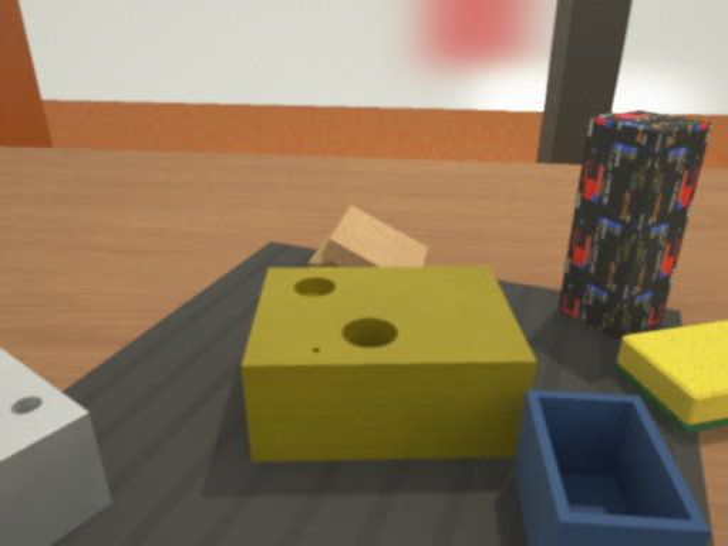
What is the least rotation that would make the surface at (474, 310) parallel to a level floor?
about 0°
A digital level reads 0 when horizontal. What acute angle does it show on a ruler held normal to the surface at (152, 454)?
about 90°
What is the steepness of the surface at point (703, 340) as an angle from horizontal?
about 0°
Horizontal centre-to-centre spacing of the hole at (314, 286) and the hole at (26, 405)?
about 18 centimetres
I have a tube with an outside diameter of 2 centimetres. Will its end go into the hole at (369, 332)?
yep
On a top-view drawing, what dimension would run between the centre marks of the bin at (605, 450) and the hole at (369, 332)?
about 14 centimetres
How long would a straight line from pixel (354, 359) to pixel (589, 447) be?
about 14 centimetres
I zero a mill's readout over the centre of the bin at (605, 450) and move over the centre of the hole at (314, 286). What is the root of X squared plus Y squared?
about 20 centimetres
